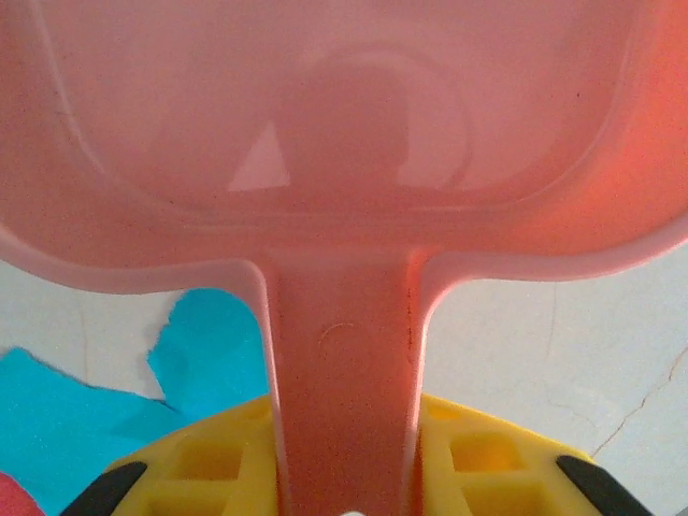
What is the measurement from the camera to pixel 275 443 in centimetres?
6.8

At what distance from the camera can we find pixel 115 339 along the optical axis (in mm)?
127

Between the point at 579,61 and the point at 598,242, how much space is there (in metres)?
0.047

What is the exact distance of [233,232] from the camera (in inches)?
3.43

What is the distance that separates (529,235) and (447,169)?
0.096 feet

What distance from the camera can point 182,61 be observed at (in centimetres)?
9.0

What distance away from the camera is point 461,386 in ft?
0.483

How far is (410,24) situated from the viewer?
0.089 metres

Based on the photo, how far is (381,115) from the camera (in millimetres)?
94

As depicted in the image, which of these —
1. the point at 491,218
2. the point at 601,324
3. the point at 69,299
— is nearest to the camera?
the point at 491,218

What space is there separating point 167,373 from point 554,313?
0.126 metres

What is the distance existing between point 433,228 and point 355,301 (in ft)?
0.096

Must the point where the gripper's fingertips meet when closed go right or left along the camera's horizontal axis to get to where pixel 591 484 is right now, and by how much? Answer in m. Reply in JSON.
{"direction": "right", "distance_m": 0.034}

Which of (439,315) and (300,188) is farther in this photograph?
(439,315)

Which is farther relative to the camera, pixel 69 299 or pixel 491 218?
pixel 69 299

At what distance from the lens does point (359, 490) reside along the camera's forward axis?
0.071m

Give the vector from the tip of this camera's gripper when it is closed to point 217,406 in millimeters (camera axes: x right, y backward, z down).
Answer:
(-44, -47, 15)

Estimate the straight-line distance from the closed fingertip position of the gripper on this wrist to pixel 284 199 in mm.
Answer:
50

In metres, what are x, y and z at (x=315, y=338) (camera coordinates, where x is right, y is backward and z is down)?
(-0.004, -0.065, 0.012)

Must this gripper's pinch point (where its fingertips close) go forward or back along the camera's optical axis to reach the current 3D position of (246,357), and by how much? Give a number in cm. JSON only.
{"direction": "forward", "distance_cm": 4.0}

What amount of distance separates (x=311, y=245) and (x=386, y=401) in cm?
3.1

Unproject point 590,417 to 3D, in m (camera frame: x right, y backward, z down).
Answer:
(0.094, -0.160, 0.061)

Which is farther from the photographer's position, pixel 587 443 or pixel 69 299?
pixel 587 443

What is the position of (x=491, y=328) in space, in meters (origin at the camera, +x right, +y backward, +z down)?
(0.048, -0.137, 0.023)

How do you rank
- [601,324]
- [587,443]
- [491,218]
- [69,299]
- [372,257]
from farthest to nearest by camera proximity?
[587,443] → [601,324] → [69,299] → [491,218] → [372,257]

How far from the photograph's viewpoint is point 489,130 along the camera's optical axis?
95 millimetres
